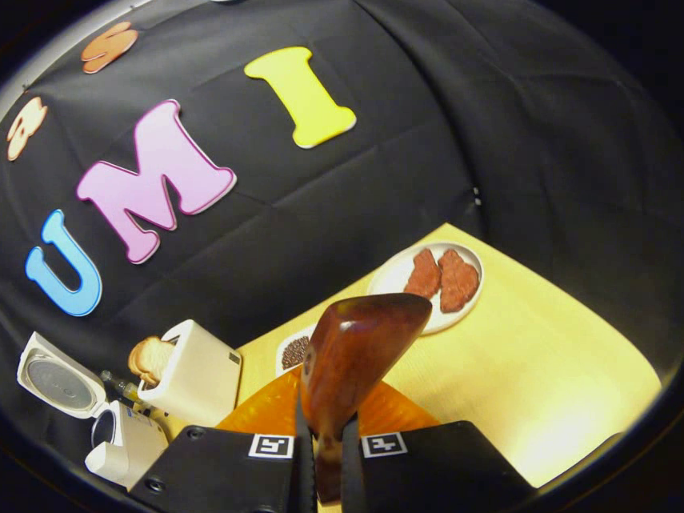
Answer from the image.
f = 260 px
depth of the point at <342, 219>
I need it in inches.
25.0 inches.
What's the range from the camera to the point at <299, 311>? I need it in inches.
27.2 inches.
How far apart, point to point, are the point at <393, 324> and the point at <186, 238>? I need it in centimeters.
59.7 centimeters.
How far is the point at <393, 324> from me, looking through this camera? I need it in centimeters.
7.1 centimeters.
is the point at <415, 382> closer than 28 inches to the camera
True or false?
True.
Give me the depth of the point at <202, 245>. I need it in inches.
21.5 inches.
